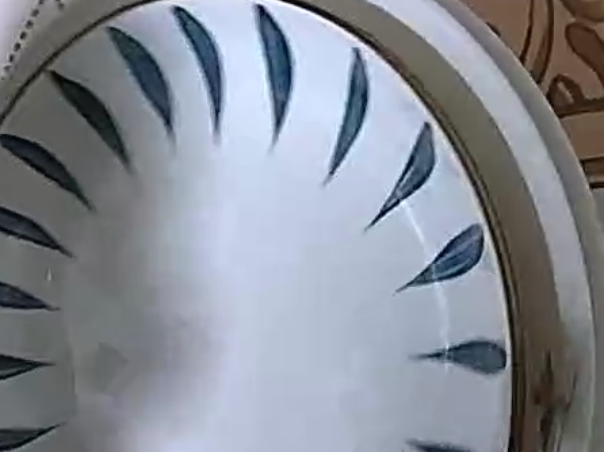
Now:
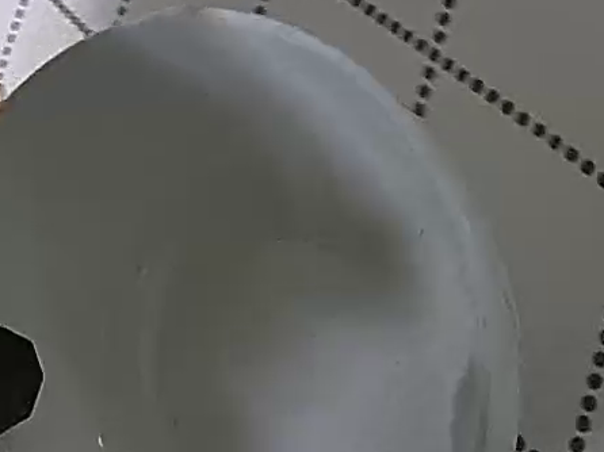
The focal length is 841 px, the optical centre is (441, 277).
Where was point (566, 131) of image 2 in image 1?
out of view
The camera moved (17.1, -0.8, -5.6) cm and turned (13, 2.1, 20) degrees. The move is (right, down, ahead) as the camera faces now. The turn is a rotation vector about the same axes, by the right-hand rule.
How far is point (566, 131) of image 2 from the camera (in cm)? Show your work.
Same point in image 1: out of view, so can't triangulate
Depth by eye ≈ 18.0 cm
